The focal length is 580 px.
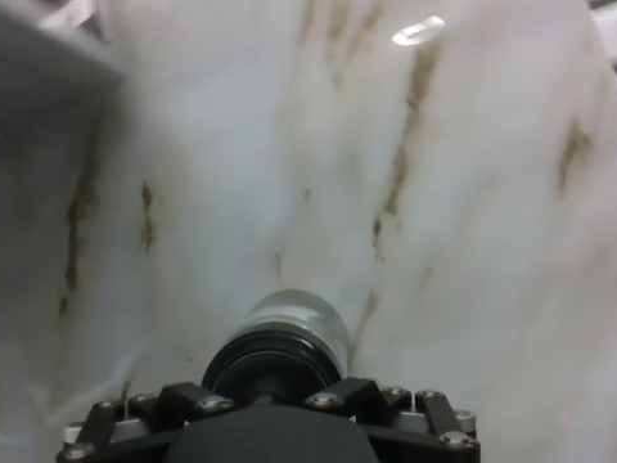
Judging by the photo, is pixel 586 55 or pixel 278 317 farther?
pixel 586 55

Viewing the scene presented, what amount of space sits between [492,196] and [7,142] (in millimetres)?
303

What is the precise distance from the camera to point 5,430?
1.232ft

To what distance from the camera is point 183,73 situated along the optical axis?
1.159ft

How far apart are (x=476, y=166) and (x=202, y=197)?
164 millimetres

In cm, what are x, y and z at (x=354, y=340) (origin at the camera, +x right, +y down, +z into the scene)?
(2.8, 6.6, 35.6)

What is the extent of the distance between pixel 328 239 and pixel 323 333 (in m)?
0.08

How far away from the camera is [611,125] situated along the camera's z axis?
33.7cm

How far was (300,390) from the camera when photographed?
0.800 ft

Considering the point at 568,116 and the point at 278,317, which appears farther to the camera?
the point at 568,116

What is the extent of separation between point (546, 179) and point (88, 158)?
0.28 metres

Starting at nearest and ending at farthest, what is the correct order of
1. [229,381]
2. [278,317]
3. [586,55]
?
1. [229,381]
2. [278,317]
3. [586,55]

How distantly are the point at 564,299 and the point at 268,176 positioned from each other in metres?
0.19

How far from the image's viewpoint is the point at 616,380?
0.34m

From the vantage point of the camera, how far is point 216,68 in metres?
0.35

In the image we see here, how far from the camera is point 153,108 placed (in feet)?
1.17

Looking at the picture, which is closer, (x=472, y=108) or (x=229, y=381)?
(x=229, y=381)

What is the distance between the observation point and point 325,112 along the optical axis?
348 millimetres

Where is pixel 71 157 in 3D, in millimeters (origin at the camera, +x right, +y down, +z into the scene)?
(-150, -47, 362)

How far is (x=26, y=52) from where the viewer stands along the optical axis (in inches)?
9.62

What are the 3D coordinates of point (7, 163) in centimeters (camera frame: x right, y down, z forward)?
(-19.4, -4.3, 36.5)

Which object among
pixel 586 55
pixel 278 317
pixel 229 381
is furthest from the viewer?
pixel 586 55

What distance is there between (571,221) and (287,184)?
165mm
